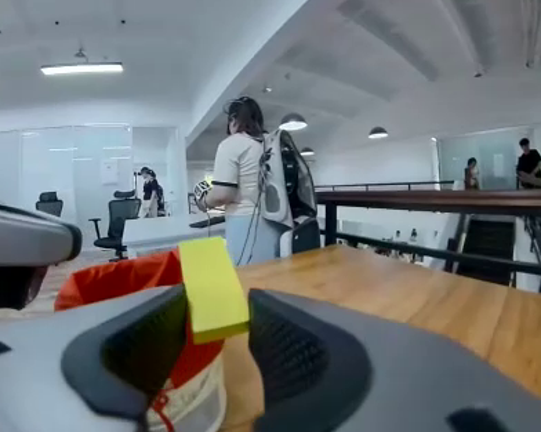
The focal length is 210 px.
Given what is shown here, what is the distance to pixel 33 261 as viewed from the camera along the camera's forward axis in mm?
66

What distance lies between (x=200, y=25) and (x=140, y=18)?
86.6cm

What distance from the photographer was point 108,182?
300.7 cm

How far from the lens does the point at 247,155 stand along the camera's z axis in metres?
0.982

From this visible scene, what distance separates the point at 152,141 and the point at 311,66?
362.7 centimetres

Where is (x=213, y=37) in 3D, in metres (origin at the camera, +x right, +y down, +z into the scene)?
(-0.615, -2.222, 1.990)

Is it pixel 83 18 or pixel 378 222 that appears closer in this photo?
pixel 83 18

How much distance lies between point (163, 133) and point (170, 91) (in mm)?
892

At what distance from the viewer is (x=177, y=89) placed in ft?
10.751

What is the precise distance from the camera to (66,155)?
8.096 feet

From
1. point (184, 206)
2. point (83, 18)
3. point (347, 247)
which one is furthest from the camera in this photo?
point (184, 206)

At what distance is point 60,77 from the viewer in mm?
1958

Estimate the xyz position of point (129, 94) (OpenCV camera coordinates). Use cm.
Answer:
(-249.8, -220.1, 282.5)

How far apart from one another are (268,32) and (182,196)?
3.549 m

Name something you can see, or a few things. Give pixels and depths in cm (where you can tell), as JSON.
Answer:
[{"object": "container", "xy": [123, 279], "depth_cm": 24.2}, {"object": "yellow block", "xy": [214, 287]}]

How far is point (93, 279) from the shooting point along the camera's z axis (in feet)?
0.690

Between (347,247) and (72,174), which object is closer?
(347,247)

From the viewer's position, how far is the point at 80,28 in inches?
54.02
